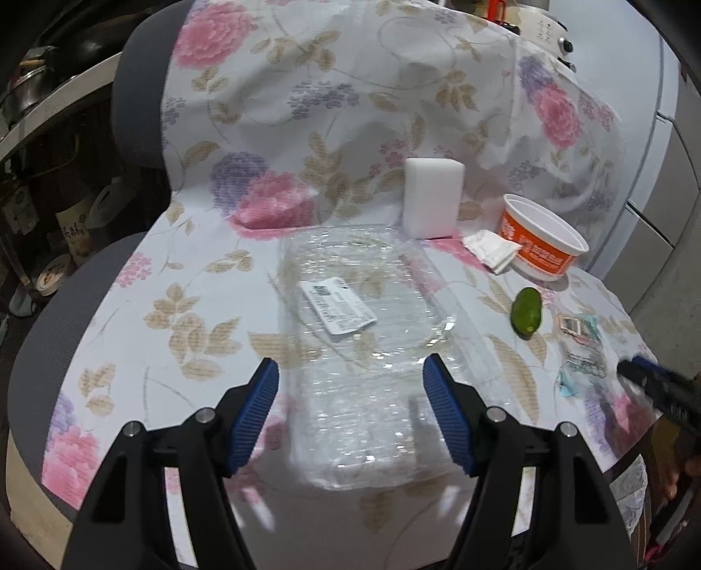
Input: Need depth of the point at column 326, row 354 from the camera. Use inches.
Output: 7.2 inches.
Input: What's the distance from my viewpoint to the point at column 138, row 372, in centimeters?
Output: 15.1 centimeters.
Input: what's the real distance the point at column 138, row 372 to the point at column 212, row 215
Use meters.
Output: 0.226 meters.
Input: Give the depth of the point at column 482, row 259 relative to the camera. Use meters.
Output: 0.301 meters.
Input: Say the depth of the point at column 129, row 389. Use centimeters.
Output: 13.9 centimeters.
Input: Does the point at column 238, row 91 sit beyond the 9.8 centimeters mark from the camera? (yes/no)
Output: Yes.
